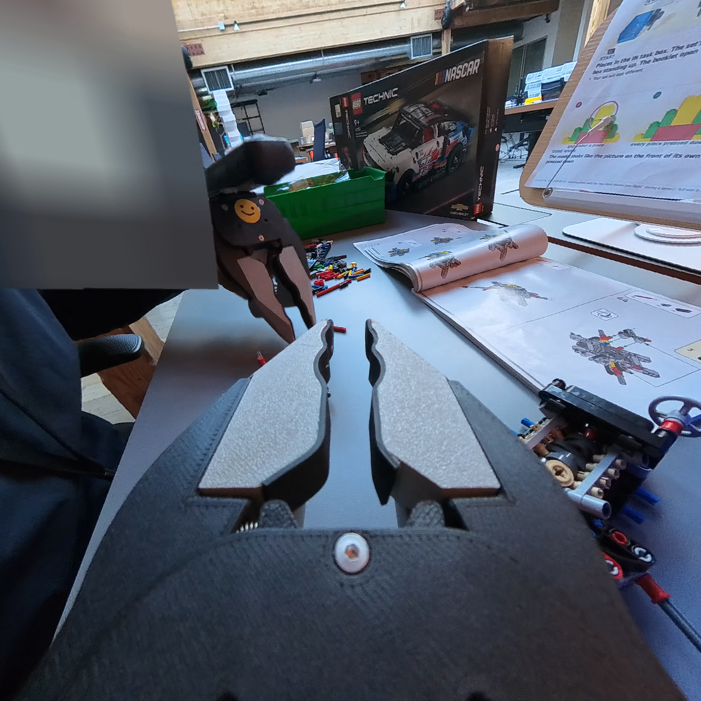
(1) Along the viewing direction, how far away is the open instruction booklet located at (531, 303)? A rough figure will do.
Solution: Roughly 32 centimetres
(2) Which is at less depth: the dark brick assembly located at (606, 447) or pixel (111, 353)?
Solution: The dark brick assembly located at (606, 447)
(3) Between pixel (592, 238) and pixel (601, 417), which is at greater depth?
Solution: Pixel (592, 238)
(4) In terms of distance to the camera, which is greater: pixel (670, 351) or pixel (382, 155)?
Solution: Pixel (382, 155)
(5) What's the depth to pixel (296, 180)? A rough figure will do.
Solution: Roughly 77 centimetres
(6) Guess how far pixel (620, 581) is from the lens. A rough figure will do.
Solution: Roughly 12 centimetres
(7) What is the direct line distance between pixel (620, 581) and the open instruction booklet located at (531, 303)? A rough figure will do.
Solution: Roughly 26 centimetres
